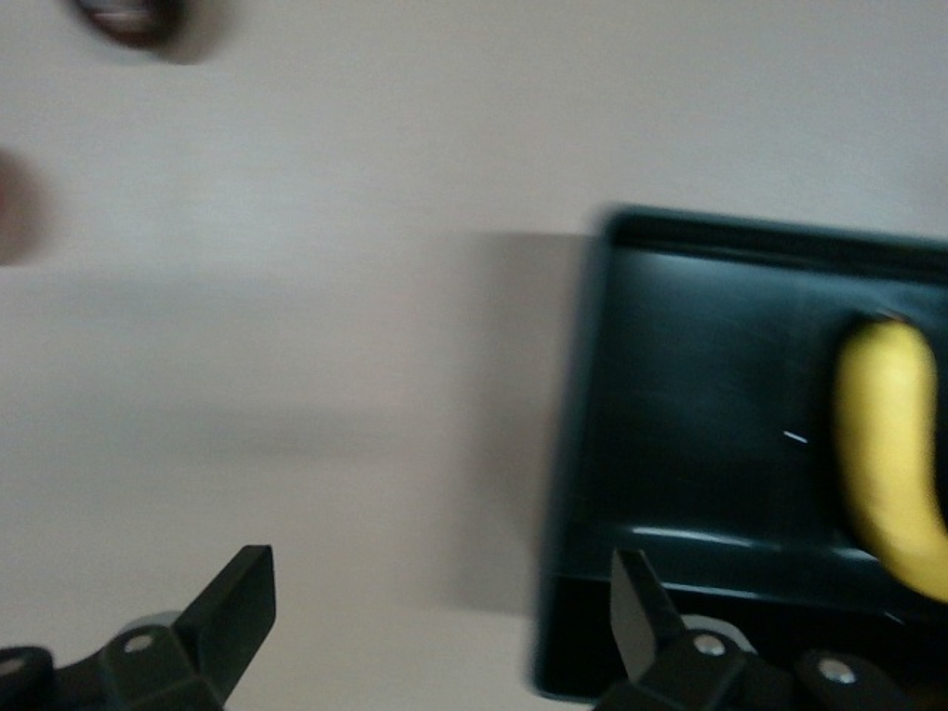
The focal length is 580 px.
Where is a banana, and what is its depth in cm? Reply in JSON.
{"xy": [889, 459], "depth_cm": 31.7}
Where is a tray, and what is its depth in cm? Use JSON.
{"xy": [696, 430], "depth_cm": 36.0}
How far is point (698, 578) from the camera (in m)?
0.380
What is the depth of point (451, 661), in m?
0.402
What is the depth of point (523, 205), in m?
0.340
